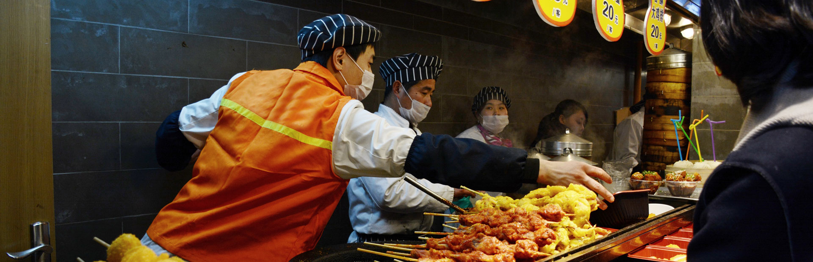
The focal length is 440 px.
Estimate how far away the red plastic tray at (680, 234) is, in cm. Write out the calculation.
Edge pixels: (668, 235), (693, 235)
Actual span ≈ 15.2 cm
Apparent span = 693 − 668 = 25 px
Distance from the camera = focal length × actual span / apparent span = 440 × 15.2 / 25 = 267.5 cm
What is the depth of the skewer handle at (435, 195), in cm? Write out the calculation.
Edge pixels: (404, 177), (465, 214)
Actual span ≈ 41.3 cm
Apparent span = √((465 − 404)² + (214 − 177)²) = 71 px
Distance from the camera = focal length × actual span / apparent span = 440 × 41.3 / 71 = 255.9 cm
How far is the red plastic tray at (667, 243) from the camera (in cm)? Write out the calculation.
Edge pixels: (649, 243), (686, 248)
Actual span ≈ 20.9 cm
Apparent span = √((686 − 649)² + (248 − 243)²) = 37 px
Distance from the camera = focal length × actual span / apparent span = 440 × 20.9 / 37 = 248.5 cm
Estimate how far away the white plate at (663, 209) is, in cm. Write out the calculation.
Edge pixels: (648, 207), (674, 208)
Actual span ≈ 17.4 cm
Apparent span = √((674 − 648)² + (208 − 207)²) = 26 px
Distance from the camera = focal length × actual span / apparent span = 440 × 17.4 / 26 = 294.5 cm
